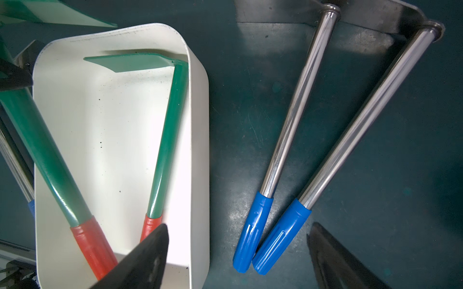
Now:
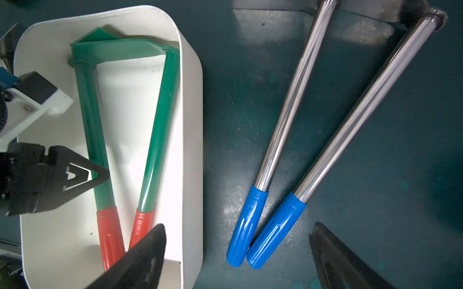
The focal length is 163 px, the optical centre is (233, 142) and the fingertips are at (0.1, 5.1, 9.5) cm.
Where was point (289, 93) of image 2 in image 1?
[292, 102]
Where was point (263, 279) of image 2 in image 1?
[269, 285]
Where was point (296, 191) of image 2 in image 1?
[300, 197]
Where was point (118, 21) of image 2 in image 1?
[130, 37]
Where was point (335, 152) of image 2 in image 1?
[339, 159]
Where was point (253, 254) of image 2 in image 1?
[259, 259]
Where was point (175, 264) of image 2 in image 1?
[182, 269]
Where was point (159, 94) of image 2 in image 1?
[168, 103]
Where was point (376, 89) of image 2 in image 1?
[377, 97]
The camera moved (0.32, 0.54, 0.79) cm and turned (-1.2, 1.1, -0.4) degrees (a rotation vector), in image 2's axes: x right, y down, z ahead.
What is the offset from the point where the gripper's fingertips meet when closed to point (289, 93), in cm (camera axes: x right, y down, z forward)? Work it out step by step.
Same point in image 1: (292, 102)
Lens distortion: small
With the camera's turn undone = (292, 102) rotated by (1.2, -1.1, 0.4) degrees = (289, 99)
Disparity in y = 99 − 93 = 6 px, too small to triangulate
Estimated depth ≈ 21.0 cm
Right of the camera ≈ 7.2 cm
Down from the camera ≈ -5.9 cm
From the fingertips = (right, down, depth) − fingertips = (7.2, -5.9, 21.0) − (0.1, 5.1, 9.5) = (7.1, -11.0, 11.5) cm
Is that point where the fingertips would close? no
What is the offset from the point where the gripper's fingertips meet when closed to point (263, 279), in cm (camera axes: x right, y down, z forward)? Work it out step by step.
Same point in image 1: (269, 285)
Lens distortion: small
With the camera's turn undone = (269, 285) rotated by (1.2, -1.1, 0.4) degrees = (264, 279)
Disparity in x = 264 − 263 = 1 px, too small to triangulate
Estimated depth ≈ 24.6 cm
Right of the camera ≈ 4.5 cm
Down from the camera ≈ 19.4 cm
From the fingertips = (right, down, depth) − fingertips = (4.5, 19.4, 24.6) − (0.1, 5.1, 9.5) = (4.4, 14.3, 15.1) cm
Is that point where the fingertips would close? no
